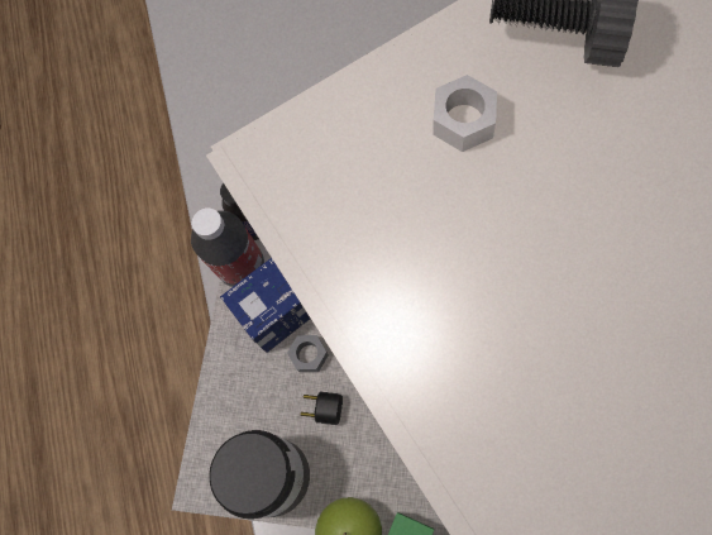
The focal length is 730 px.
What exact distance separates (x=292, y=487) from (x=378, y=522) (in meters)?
0.102

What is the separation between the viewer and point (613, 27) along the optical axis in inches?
13.98

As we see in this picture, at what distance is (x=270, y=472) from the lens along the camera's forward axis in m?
0.702

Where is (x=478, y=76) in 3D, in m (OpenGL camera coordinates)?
(0.068, 0.105, -0.399)

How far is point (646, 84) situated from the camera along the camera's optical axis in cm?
38.8

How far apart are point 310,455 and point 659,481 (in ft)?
1.757

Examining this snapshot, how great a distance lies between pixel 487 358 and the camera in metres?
0.352

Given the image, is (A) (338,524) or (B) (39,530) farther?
(B) (39,530)

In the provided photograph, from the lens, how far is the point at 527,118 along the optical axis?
0.388 meters

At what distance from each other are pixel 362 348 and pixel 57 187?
151.8cm

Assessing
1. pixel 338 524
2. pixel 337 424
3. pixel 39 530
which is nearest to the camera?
pixel 338 524

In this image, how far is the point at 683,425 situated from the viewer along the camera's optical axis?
1.094 feet

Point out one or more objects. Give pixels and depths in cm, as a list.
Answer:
- nut (471,98): 38.6 cm
- bottle (225,245): 78.2 cm

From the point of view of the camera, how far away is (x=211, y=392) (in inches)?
33.44

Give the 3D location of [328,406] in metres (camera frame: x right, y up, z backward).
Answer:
(-0.030, -0.151, -0.808)

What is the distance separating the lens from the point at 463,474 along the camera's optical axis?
0.337m

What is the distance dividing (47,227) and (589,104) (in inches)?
59.77
